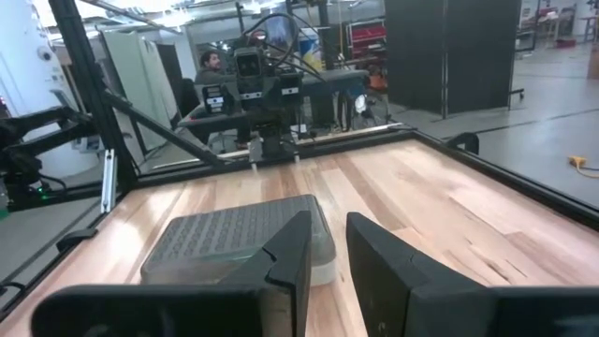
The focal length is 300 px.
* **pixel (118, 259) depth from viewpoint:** 46.1cm
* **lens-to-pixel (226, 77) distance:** 57.7cm
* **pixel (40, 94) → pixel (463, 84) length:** 503.8cm
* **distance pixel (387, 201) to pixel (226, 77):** 37.0cm
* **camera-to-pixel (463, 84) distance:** 370.6cm
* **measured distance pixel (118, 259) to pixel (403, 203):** 45.2cm
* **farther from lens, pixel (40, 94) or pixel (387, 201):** pixel (40, 94)
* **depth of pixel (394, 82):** 441.4cm
